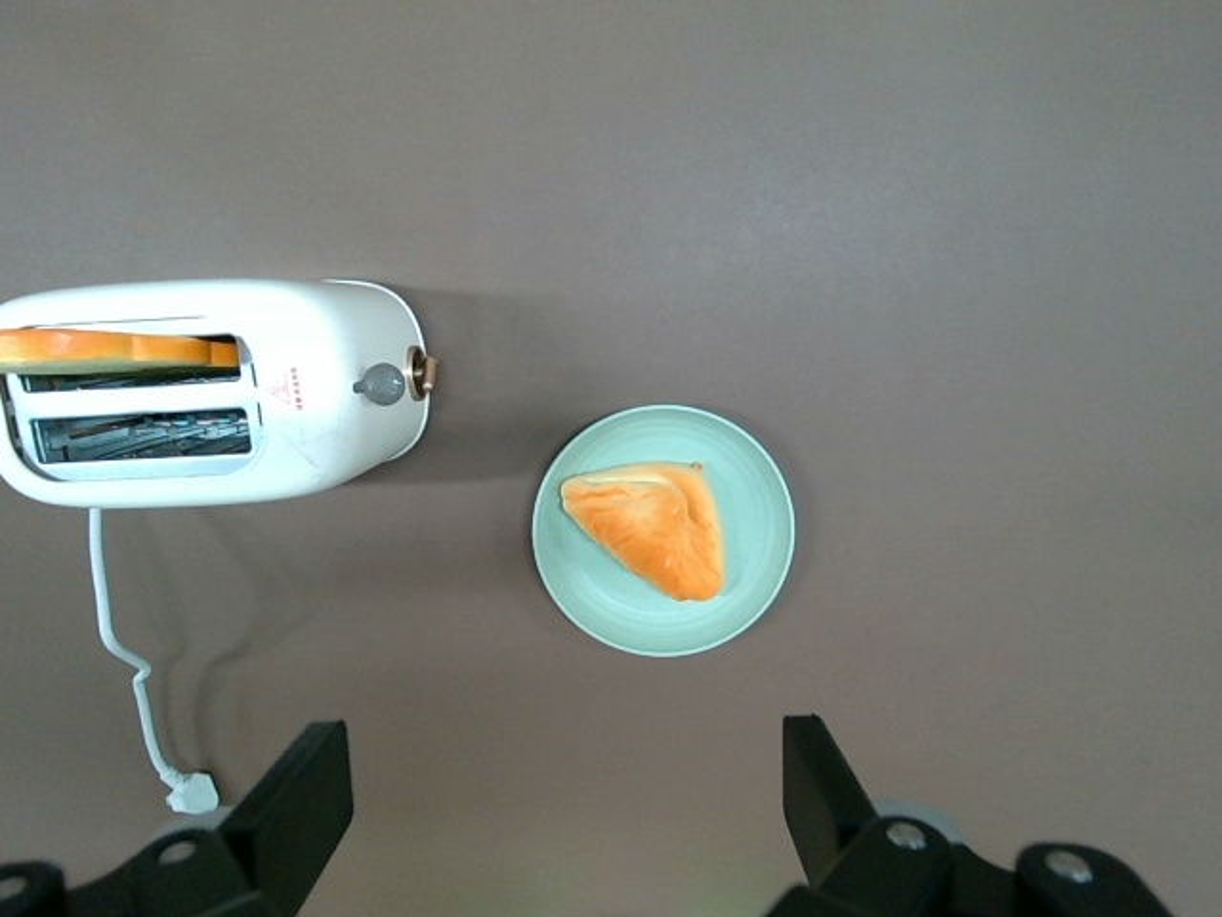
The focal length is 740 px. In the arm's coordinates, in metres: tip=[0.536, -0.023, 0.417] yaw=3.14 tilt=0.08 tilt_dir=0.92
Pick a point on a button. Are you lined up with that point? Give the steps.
Button: at (382, 383)
Where the gripper would land: (634, 426)
Offset right in the image ≈ -0.140 m
Offset up in the image ≈ 0.048 m
Image right, in the arm's axes = (cos(yaw), sin(yaw)) = (cos(3.14), sin(3.14)) = (-1.000, 0.002)
Image up, in the arm's axes = (-sin(yaw), cos(yaw)) = (-0.002, -1.000)
Move = offset right · image right + offset up · image up = -0.140 · (-1.000, 0.002) + 0.048 · (-0.002, -1.000) = (0.140, -0.048) m
Goal = tip + move = (0.536, -0.023) + (0.140, -0.048) = (0.676, -0.071) m
Distance to move = √(0.140² + (-0.048)²) = 0.148 m
Lined up (within 0.02 m)? 0.148 ≥ 0.02, so no
